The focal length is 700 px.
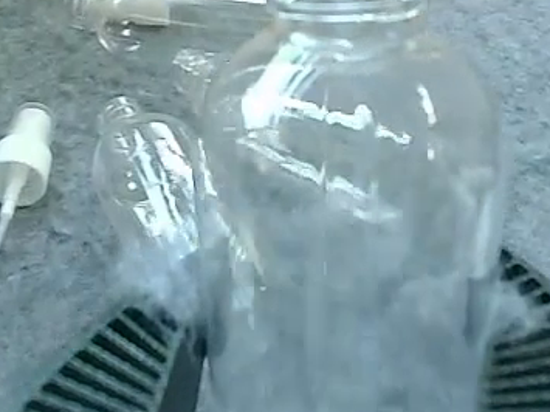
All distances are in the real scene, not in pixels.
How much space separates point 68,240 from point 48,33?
0.444 feet

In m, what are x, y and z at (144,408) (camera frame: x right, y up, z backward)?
(-0.018, -0.028, -0.098)

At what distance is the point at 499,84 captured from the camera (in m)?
0.34

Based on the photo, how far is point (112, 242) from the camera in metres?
0.25

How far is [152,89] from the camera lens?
12.42 inches

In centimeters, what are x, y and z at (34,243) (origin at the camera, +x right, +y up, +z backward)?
(-8.7, -1.4, -25.1)

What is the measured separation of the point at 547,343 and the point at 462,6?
0.32 m

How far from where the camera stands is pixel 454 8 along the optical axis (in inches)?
15.00

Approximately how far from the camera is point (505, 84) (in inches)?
13.24

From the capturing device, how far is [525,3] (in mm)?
390

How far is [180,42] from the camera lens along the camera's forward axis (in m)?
0.34

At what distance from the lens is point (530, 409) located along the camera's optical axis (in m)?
0.09

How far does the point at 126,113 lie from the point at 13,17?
9.7cm
